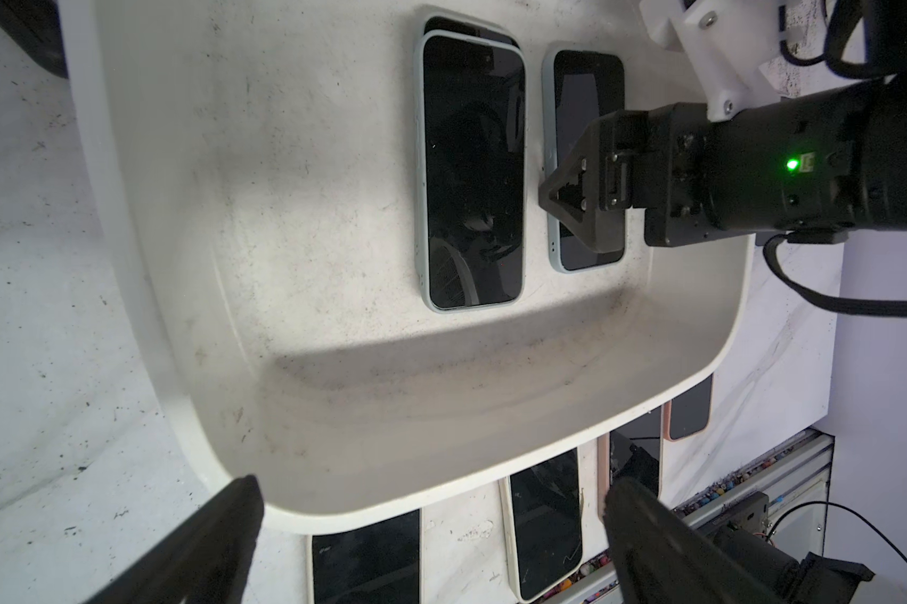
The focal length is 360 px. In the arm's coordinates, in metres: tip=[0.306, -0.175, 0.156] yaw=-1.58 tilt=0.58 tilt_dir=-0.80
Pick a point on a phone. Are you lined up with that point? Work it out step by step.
Phone: at (362, 563)
Spot straight below the gripper: (343, 369)
Error right in the image ≈ 0.010 m
Error up in the image ≈ -0.125 m
Image right, in the arm's axes = (cos(yaw), sin(yaw)) = (cos(-1.58), sin(-1.58)) = (-0.009, -1.000)
Image up, in the arm's axes = (-sin(yaw), cos(yaw)) = (1.000, -0.009)
Move = error right * image right + error up * image up = 0.010 * (-0.009, -1.000) + (-0.125) * (1.000, -0.009) = (-0.125, -0.009) m
New position = tip + move = (0.306, -0.175) + (-0.125, -0.009) = (0.181, -0.184) m
Length of the move = sqrt((-0.125)^2 + (-0.009)^2) = 0.125 m
Lined up (within 0.02 m)? 0.125 >= 0.02, so no
